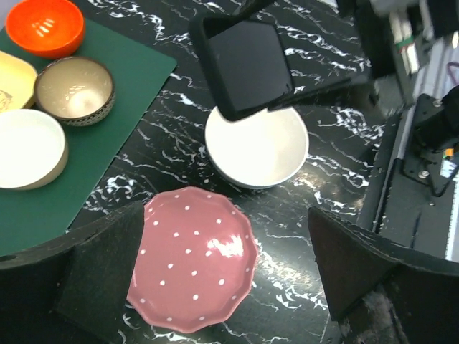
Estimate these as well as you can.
The pink plate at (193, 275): nearer than 10 centimeters to the end effector's fingertips? -> No
